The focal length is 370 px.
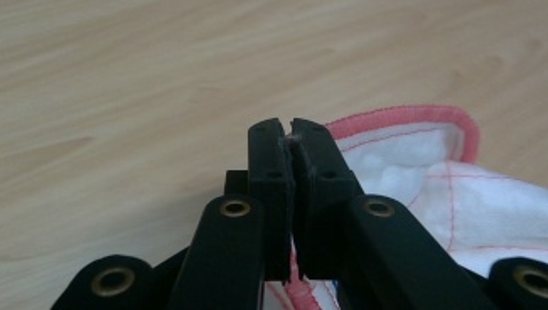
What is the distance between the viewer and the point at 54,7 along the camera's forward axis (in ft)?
0.86

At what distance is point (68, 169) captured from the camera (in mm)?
195

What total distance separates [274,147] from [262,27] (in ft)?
0.67

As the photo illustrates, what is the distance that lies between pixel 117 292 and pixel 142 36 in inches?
9.43

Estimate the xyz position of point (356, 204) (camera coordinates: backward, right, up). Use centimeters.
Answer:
(-7.6, 1.7, -1.0)

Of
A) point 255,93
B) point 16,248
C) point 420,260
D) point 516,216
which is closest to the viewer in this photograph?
point 420,260

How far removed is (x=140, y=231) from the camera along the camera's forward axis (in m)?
0.18

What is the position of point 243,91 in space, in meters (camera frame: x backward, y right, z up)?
(-0.240, -0.020, 0.042)

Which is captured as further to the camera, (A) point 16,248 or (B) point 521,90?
(B) point 521,90

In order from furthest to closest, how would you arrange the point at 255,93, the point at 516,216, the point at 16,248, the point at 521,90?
the point at 521,90
the point at 255,93
the point at 516,216
the point at 16,248

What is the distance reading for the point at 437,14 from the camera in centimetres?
31.0

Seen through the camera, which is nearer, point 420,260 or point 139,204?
point 420,260

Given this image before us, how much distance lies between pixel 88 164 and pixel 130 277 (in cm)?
16.1

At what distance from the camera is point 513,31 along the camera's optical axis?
0.31 m

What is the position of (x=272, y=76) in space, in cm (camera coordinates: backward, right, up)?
(-25.0, -0.1, 5.4)

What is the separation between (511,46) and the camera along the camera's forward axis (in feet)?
0.98

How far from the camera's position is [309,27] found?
282 millimetres

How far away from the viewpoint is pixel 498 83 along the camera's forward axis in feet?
0.89

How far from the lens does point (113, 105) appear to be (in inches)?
8.74

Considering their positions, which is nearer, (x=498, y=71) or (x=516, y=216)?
(x=516, y=216)

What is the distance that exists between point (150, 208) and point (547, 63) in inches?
12.19

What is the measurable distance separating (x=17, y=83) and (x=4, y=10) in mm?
80
